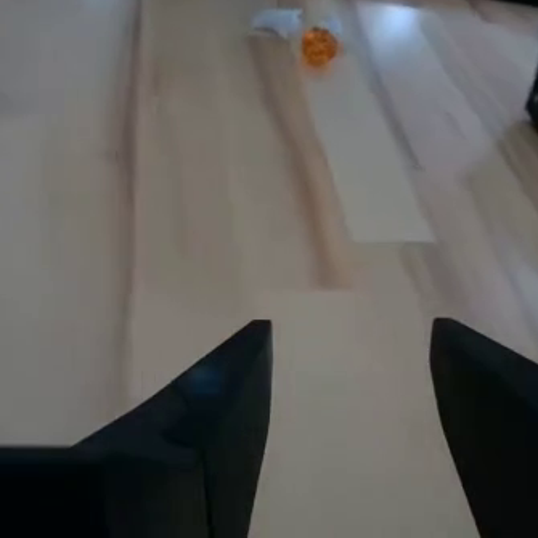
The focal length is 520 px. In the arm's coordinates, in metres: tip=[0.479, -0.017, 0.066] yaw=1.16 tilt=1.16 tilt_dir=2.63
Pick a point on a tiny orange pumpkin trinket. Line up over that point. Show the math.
Tiny orange pumpkin trinket: at (318, 39)
Where the gripper would land: (283, 470)
Offset right in the image ≈ 0.009 m
Offset up in the image ≈ 0.261 m
Image right, in the arm's axes = (cos(yaw), sin(yaw)) = (cos(1.16), sin(1.16)) = (0.399, 0.917)
Image up, in the arm's axes = (-sin(yaw), cos(yaw)) = (-0.917, 0.399)
Move = offset right × image right + offset up × image up = 0.009 × (0.399, 0.917) + 0.261 × (-0.917, 0.399) = (-0.236, 0.112) m
New position = tip + move = (0.479, -0.017) + (-0.236, 0.112) = (0.243, 0.095) m
Length of the move = √((-0.236)² + 0.112²) = 0.261 m
Lined up before moving (within 0.02 m)? 0.261 ≥ 0.02, so no
